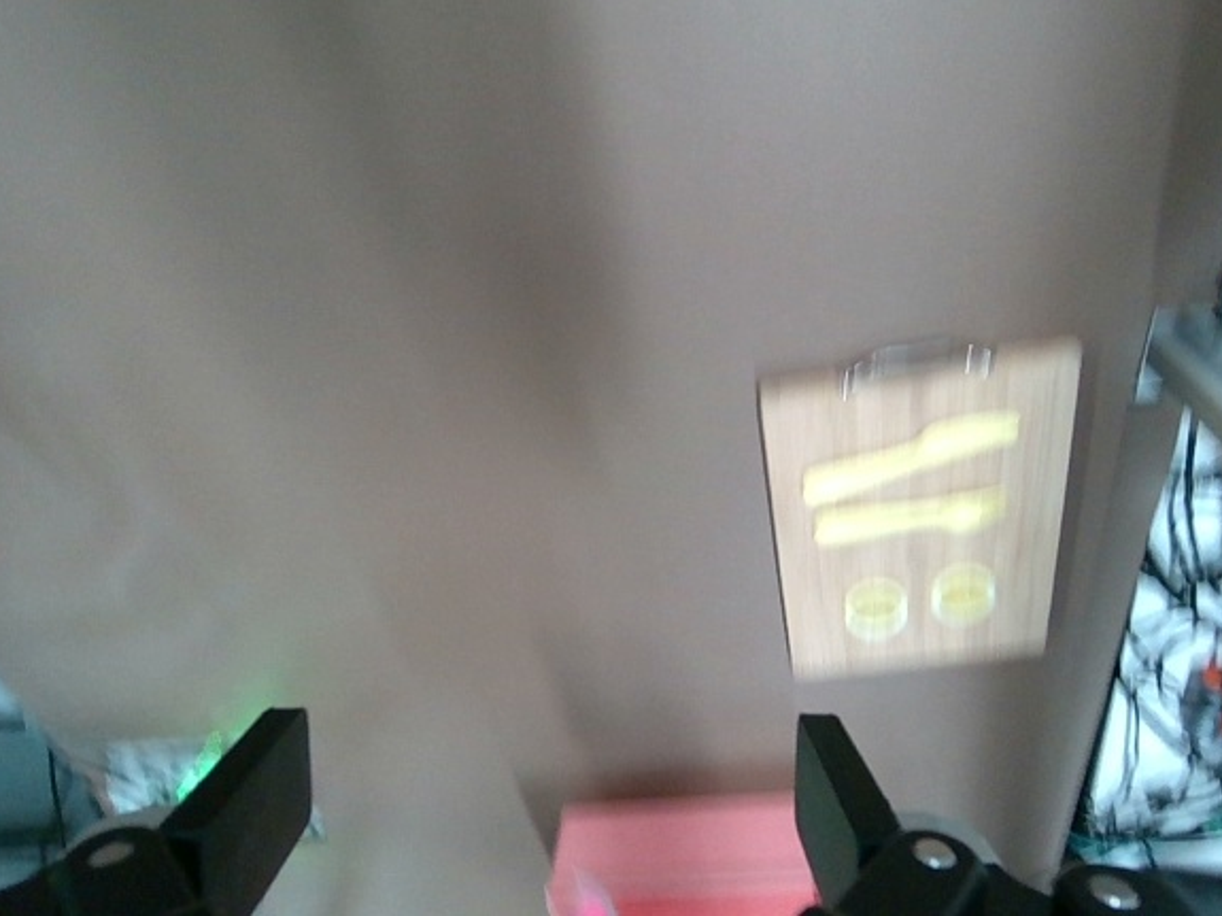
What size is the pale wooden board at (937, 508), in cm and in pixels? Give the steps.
Real size ≈ 24.2 cm
Opposite edges: (775, 527), (1064, 494)
Size in pixels = √((1064 − 775)² + (527 − 494)²) = 291 px
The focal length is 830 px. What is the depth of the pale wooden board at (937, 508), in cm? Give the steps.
Depth = focal length × real size ÷ size in pixels = 830 × 24.2 ÷ 291 = 69.0 cm
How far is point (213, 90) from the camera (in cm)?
54.2
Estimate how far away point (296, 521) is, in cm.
75.9
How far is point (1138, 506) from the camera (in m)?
0.694
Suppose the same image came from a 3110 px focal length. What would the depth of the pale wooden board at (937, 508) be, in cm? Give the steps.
Depth = focal length × real size ÷ size in pixels = 3110 × 24.2 ÷ 291 = 258.6 cm
